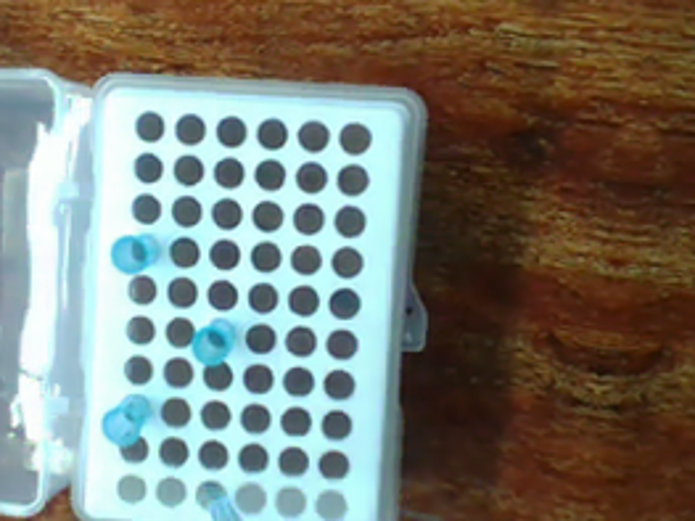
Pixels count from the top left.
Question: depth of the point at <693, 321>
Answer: 35.8 centimeters

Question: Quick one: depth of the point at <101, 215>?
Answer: 30.2 centimeters

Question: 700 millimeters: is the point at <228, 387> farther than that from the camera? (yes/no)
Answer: no

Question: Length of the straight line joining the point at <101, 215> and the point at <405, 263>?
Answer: 7.8 centimeters

